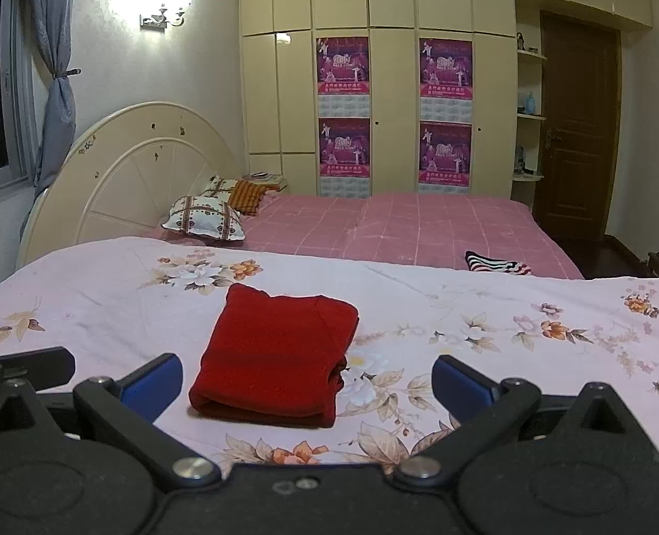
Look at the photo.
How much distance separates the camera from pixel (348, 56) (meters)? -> 2.526
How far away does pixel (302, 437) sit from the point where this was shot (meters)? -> 0.388
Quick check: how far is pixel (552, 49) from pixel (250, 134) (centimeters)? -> 271.2
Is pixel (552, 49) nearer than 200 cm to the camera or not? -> No
